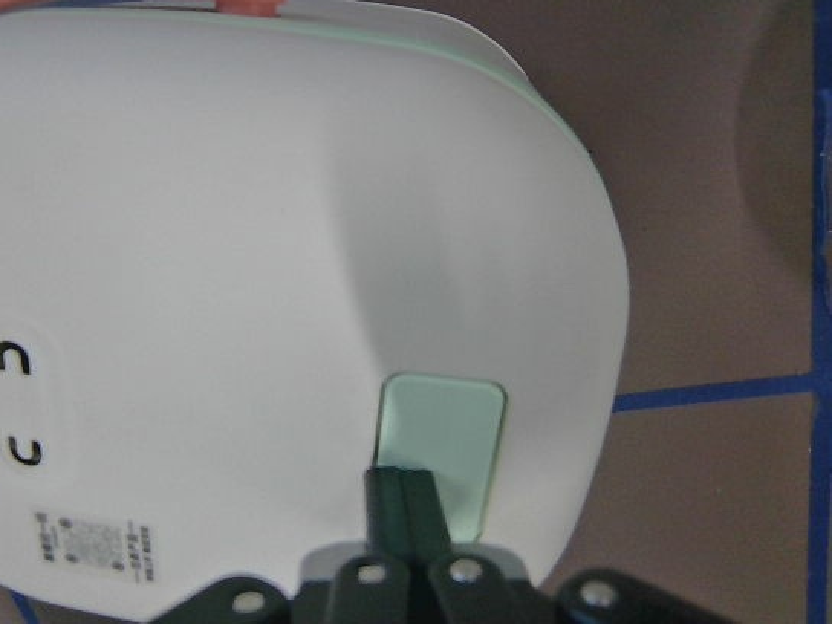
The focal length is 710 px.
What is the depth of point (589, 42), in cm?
28.5
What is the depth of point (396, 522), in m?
0.13
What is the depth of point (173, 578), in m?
0.17
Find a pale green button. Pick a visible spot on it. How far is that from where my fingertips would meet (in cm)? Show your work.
Where the fingertips would meet: at (398, 513), depth ≈ 16.0 cm
Pale green button: at (439, 421), depth ≈ 14.5 cm
Forward = object depth - fingertip depth = 14.5 - 16.0 = -1.5 cm
Right of the fingertips ≈ 0.7 cm
Down from the fingertips ≈ -2.4 cm
Straight-line distance = sqrt(forward^2 + right^2 + down^2) = sqrt((-1.5)^2 + 0.7^2 + (-2.4)^2) = 2.9 cm
